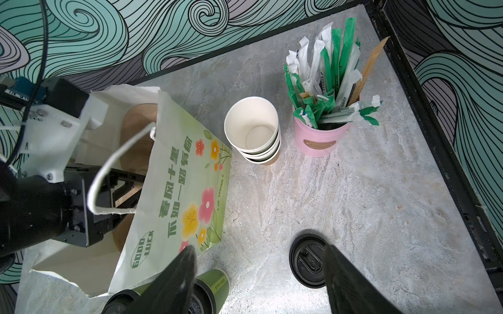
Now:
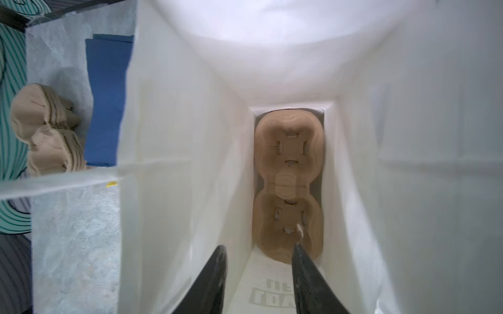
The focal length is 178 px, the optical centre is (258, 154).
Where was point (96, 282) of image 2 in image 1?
out of view
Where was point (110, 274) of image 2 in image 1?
[89, 302]
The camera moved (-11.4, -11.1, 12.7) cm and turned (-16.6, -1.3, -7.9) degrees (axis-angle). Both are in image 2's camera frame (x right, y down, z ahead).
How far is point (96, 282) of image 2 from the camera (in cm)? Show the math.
Match in image 1: out of view, so can't triangulate
Depth by eye ≈ 41.2 cm
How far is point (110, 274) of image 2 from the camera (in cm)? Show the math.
Match in image 1: (89, 302)
Lens distortion: small, but non-square pixels can throw off triangulation
Depth by eye ≈ 40.3 cm
